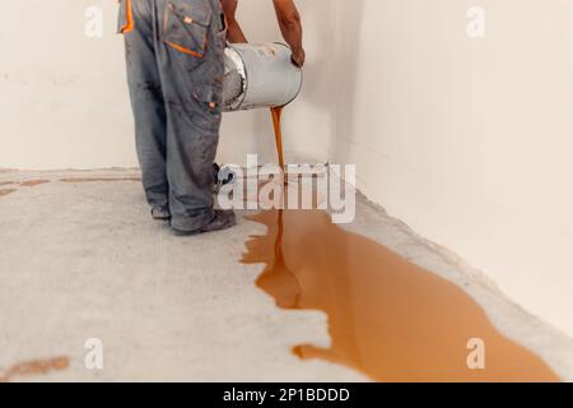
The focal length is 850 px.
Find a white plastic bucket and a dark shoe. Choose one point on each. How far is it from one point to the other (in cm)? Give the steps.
White plastic bucket: pixel (259, 77), depth ≈ 366.8 cm
Dark shoe: pixel (214, 225), depth ≈ 337.8 cm
Difference in the image plane ≈ 65.6 cm
Depth difference = 366.8 - 337.8 = 29.0 cm
Straight-line distance = √(difference in the image plane² + depth difference²) = √(65.6² + 29.0²) = 71.7 cm
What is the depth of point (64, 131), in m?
4.42
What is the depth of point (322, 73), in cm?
434.8
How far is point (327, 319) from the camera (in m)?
2.66
